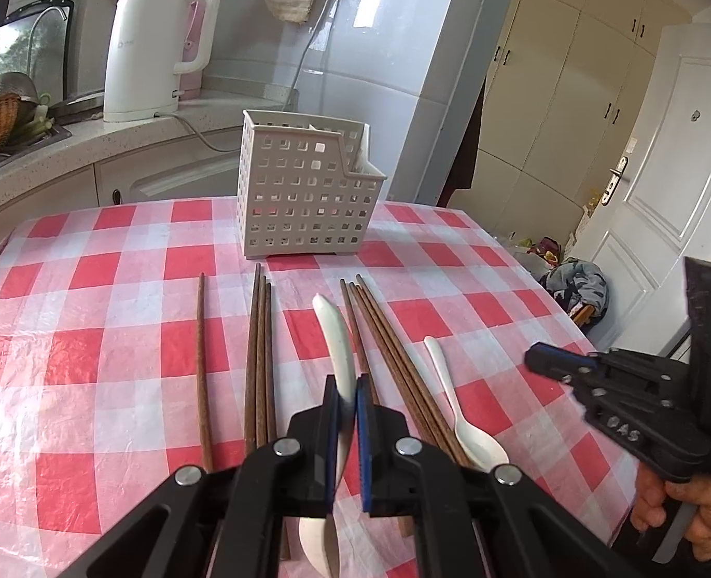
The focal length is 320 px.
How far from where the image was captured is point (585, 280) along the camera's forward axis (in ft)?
3.583

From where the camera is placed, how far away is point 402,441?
0.075 meters

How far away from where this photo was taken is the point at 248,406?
0.675ft

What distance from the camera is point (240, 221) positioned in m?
0.340

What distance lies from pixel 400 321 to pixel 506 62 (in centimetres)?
231.5

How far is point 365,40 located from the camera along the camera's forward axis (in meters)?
0.507

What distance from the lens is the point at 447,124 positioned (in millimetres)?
696

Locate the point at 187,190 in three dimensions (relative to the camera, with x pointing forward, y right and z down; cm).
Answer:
(57.3, -34.3, -20.8)

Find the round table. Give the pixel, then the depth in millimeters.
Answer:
[91,298], 233 millimeters

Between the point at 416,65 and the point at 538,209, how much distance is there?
1982 mm

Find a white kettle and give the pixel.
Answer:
(148,54)

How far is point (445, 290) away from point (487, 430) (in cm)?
19.0

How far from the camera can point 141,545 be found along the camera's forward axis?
36 mm

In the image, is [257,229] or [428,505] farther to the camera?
[257,229]

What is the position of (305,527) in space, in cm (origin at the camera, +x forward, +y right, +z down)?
(10.0, -1.9, 9.5)

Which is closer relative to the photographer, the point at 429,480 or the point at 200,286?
the point at 429,480

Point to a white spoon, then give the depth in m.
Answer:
(334, 339), 0.119 m

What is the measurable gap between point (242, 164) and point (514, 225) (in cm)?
232.3

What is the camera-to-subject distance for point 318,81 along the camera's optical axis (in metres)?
0.603

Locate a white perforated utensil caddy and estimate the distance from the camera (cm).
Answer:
(306,194), 31.1 cm

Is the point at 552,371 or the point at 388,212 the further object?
the point at 388,212
